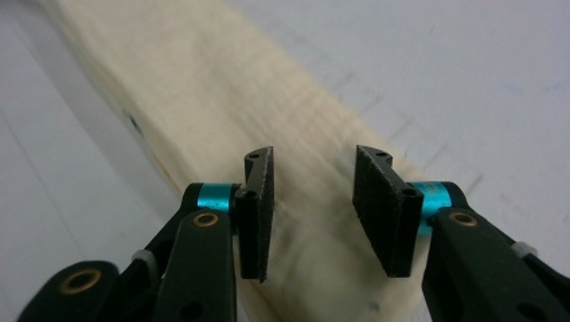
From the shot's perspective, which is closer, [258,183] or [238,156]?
[258,183]

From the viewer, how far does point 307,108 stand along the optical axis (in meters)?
0.133

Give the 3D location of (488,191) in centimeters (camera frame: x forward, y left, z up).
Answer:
(12.6, -8.9, -1.3)

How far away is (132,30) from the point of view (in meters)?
0.159

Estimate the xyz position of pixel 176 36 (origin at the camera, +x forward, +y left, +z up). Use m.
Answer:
(0.159, 0.059, 0.068)

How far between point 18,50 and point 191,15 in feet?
0.295

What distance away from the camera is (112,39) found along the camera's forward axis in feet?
0.506

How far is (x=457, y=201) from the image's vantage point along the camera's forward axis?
77mm

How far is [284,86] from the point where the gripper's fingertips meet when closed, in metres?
0.056

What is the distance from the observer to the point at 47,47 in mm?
153

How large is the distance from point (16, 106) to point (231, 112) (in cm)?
9.8

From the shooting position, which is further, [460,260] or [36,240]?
[36,240]

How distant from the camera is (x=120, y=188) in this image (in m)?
0.117

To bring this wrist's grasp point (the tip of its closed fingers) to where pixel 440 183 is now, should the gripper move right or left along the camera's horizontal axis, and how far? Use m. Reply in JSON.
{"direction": "right", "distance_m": 0.035}

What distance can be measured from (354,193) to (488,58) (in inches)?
5.39

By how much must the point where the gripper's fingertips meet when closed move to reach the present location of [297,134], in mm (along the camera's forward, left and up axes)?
(6, 4, 17)

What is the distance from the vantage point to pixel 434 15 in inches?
7.40

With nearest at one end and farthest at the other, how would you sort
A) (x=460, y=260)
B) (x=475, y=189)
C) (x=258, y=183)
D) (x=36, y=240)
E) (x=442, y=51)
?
1. (x=460, y=260)
2. (x=258, y=183)
3. (x=36, y=240)
4. (x=475, y=189)
5. (x=442, y=51)

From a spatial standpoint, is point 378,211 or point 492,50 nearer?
point 378,211

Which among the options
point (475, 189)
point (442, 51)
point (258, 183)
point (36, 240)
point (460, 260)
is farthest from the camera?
point (442, 51)

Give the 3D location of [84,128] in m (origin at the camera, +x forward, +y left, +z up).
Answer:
(0.129, 0.089, 0.014)

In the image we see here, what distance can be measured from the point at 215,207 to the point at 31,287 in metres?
0.077

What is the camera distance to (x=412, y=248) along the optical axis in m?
0.073

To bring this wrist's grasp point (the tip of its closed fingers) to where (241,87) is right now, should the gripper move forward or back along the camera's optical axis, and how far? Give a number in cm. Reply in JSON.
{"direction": "forward", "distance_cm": 3.1}

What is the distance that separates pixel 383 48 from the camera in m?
0.168

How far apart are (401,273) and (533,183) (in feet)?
0.326

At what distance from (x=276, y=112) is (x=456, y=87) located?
10.1 centimetres
